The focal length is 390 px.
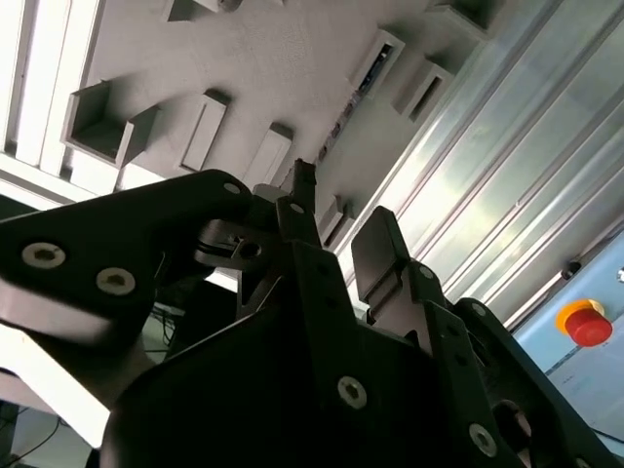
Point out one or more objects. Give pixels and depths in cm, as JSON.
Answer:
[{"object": "red button", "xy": [587, 325], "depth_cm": 29.1}, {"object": "holder tray", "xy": [245, 58], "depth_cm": 24.1}]

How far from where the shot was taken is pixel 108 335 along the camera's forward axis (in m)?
0.065

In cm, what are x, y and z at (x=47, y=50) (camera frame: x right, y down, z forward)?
(-17.1, -11.7, 24.7)

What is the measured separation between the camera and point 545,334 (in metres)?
0.321

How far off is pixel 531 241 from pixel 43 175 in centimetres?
38.9

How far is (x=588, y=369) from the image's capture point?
1.122ft

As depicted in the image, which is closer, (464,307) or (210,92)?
(464,307)

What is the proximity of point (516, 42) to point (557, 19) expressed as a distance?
25 millimetres

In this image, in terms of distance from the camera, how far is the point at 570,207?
11.70 inches

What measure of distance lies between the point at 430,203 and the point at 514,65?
107mm

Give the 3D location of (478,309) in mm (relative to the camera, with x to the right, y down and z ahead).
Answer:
(53, 25, 121)

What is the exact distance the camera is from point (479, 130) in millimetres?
268

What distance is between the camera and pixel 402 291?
4.57 inches

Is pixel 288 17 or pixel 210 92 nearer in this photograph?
pixel 288 17

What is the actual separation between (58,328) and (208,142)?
213 mm

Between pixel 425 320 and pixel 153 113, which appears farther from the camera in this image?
pixel 153 113

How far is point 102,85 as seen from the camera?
0.804 ft

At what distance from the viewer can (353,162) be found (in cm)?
27.5
